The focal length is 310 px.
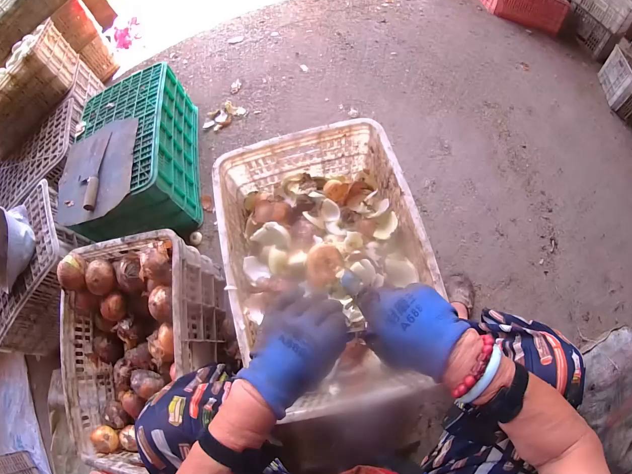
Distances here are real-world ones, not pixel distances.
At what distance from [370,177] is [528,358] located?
55.3cm

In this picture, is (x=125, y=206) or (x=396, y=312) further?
(x=125, y=206)

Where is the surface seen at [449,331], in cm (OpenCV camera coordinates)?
(13.4, 9.1, 27.9)

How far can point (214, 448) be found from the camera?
0.814 ft

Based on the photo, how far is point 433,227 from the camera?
0.840 m

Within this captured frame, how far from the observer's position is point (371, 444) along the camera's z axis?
24.66 inches

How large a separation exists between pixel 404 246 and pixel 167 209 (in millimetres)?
576

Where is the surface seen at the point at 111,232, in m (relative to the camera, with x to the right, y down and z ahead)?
(-0.558, -0.030, 0.718)

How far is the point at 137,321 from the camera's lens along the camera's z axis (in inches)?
24.21

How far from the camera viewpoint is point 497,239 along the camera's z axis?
81.2 cm

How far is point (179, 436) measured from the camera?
28.5 centimetres

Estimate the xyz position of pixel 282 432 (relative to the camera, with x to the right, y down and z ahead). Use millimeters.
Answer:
(-90, 531, 722)

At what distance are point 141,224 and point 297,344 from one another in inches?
25.53

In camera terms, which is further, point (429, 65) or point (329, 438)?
point (429, 65)

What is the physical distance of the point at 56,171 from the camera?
723 mm

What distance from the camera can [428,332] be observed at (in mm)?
281

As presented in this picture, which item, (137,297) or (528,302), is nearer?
(137,297)

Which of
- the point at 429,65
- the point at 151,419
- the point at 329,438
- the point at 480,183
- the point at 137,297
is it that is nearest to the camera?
the point at 151,419

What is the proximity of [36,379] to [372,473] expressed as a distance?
131.3cm

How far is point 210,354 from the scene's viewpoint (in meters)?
0.648

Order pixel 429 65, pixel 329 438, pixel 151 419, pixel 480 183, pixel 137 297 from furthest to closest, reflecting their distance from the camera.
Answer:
1. pixel 429 65
2. pixel 480 183
3. pixel 329 438
4. pixel 137 297
5. pixel 151 419

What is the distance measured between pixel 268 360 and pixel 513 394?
0.838 feet

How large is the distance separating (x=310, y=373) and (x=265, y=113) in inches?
36.84
